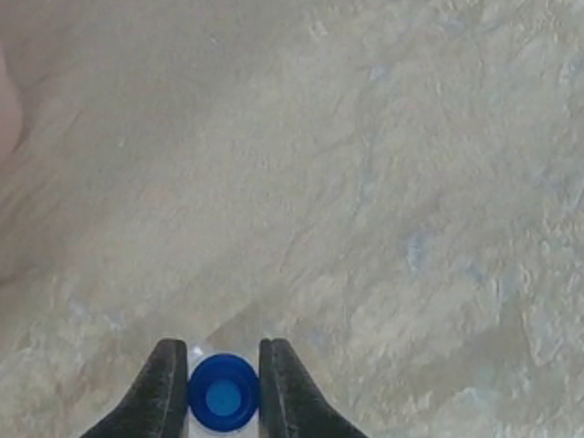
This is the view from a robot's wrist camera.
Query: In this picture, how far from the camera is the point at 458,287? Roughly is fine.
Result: Along the camera's viewing axis, the point at 458,287 is 0.23 metres out.
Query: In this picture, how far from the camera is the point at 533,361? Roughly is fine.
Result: Along the camera's viewing axis, the point at 533,361 is 0.23 metres out.
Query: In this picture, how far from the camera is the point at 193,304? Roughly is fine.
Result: Along the camera's viewing axis, the point at 193,304 is 0.23 metres out.
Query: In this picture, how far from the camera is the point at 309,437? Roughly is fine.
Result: Along the camera's viewing axis, the point at 309,437 is 0.10 metres out.
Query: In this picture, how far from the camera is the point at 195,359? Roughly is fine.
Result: Along the camera's viewing axis, the point at 195,359 is 0.23 metres out.
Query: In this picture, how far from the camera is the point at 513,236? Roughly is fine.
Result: Along the camera's viewing axis, the point at 513,236 is 0.23 metres out.
